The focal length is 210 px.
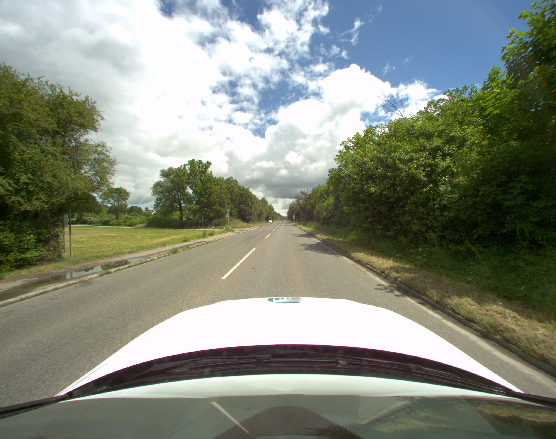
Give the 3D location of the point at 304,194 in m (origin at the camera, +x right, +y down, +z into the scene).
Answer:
(6.05, -6.20, 54.53)

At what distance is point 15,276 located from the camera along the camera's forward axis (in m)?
6.63

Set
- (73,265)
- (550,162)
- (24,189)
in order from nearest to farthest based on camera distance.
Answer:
(550,162), (24,189), (73,265)

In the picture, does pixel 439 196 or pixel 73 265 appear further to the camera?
pixel 73 265

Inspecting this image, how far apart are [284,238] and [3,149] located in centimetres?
1473

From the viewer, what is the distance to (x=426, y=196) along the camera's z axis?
307 inches

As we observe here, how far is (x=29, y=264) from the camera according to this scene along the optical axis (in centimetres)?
787

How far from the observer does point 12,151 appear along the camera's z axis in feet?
25.2

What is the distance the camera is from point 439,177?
775 centimetres

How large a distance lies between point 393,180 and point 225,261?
7793mm

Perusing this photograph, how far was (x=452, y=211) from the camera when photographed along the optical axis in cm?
735

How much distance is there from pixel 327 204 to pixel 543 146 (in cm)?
2800

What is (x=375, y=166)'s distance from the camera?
976 centimetres

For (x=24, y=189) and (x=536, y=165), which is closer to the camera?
(x=536, y=165)

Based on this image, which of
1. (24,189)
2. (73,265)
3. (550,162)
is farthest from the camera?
(73,265)

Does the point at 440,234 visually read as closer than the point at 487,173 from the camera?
No

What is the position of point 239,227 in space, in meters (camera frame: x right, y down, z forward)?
(-8.95, 1.84, 44.12)

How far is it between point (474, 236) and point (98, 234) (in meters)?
44.5

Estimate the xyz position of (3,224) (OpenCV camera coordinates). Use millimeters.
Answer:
(-9453, 195, 7076)

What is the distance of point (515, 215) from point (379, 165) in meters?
4.98

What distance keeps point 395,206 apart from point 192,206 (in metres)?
42.3

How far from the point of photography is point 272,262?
7486 mm

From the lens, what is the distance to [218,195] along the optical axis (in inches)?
1835
